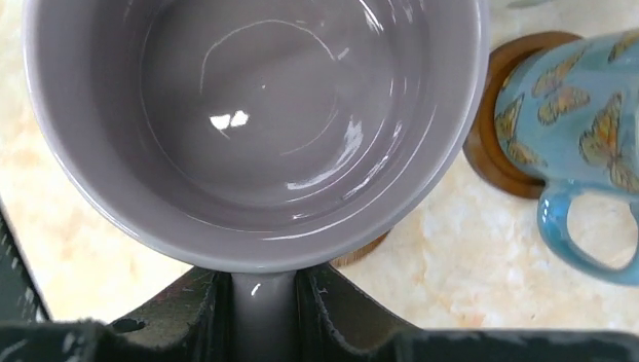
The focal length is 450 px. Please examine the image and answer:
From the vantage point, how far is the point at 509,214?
321 millimetres

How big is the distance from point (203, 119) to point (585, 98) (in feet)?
0.59

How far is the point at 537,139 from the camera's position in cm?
24.9

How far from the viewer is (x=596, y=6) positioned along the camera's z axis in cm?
30.3

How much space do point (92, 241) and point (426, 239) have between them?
0.23 m

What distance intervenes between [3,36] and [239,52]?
21.9 cm

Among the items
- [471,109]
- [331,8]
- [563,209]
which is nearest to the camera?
[471,109]

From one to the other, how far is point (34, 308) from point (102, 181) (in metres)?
0.26

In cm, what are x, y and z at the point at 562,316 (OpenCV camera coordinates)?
(17.7, 9.9, 34.1)

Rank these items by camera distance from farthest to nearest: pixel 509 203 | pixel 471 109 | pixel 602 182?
1. pixel 509 203
2. pixel 602 182
3. pixel 471 109

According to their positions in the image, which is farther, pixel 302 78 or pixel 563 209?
pixel 563 209

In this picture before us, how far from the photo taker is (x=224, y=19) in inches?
4.89

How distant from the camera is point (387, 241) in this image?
0.31m

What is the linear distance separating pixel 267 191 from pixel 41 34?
0.213 feet

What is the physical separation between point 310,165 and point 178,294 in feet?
0.18

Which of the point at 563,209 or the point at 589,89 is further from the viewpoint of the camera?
the point at 563,209

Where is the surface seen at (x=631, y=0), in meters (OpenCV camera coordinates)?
(0.204, -0.119, 0.306)

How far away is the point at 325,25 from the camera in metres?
0.13

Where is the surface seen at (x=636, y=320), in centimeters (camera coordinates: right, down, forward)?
(23.4, 10.3, 35.0)

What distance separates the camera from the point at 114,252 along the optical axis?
11.27 inches

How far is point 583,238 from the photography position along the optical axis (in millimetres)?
332

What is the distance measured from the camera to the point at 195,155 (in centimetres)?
12.4

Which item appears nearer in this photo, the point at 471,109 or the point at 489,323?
the point at 471,109
